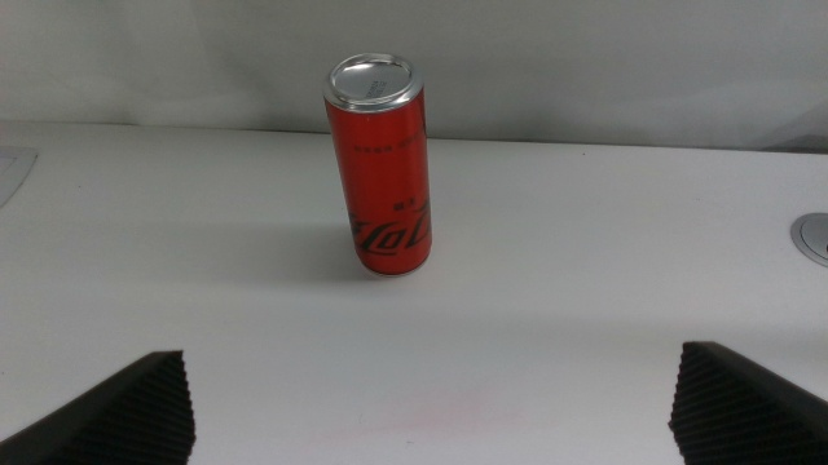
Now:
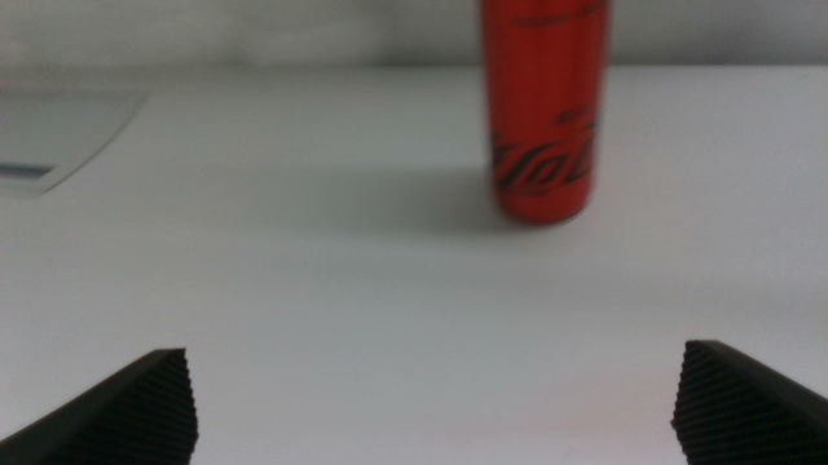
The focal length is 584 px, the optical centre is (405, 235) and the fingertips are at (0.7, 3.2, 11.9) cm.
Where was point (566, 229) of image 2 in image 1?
[411, 278]
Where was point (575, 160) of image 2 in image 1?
[412, 233]
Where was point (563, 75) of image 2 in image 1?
[396, 181]
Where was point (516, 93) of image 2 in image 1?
[364, 191]
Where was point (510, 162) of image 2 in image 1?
[365, 233]
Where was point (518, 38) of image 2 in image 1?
[361, 158]
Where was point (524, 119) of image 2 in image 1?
[372, 207]
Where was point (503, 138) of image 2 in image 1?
[359, 218]
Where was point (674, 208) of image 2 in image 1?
[488, 261]
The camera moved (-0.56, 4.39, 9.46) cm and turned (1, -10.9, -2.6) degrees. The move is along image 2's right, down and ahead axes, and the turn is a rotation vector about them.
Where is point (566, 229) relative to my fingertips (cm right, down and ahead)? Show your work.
Same point in image 1: (411, 278)
Lens distortion: small
Without the rotation = (411, 278) rotated by (-1, 10.9, 2.6) degrees = (521, 292)
Parallax in y = 292 - 229 = 63 px
Pixels from centre = 292 - 235 = 57 px
Depth = (focal length * move down - pixels from centre * move ahead) / parallax = (584 * 4.39 - 57 * 9.46) / 63 = (2563.76 - 539.22) / 63 = 2024.54 / 63 = 32.1 cm
Right of the camera = (x - centre x) * depth / focal length = (566 - 405) * 32.1 / 584 = 8.8 cm
Down from the camera = (y - centre y) * depth / focal length = (229 - 235) * 32.1 / 584 = -0.3 cm
From the fingertips = (right, down, depth) - fingertips = (8.8, -0.3, 32.1) - (0.7, 3.2, 11.9) = (8.1, -3.5, 20.2) cm
Between the fingers? no
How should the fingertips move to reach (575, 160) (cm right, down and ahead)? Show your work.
Same point in image 1: (412, 233)
Lens distortion: small
Without the rotation = (412, 233) rotated by (-1, 10.9, 2.6) degrees = (525, 246)
Parallax in y = 246 - 160 = 86 px
Pixels from centre = 246 - 235 = 11 px
Depth = (focal length * move down - pixels from centre * move ahead) / parallax = (584 * 4.39 - 11 * 9.46) / 86 = (2563.76 - 104.06) / 86 = 2459.7 / 86 = 28.6 cm
Right of the camera = (x - centre x) * depth / focal length = (575 - 405) * 28.6 / 584 = 8.3 cm
Down from the camera = (y - centre y) * depth / focal length = (160 - 235) * 28.6 / 584 = -3.7 cm
From the fingertips = (right, down, depth) - fingertips = (8.3, -3.7, 28.6) - (0.7, 3.2, 11.9) = (7.6, -6.9, 16.7) cm
Between the fingers? no
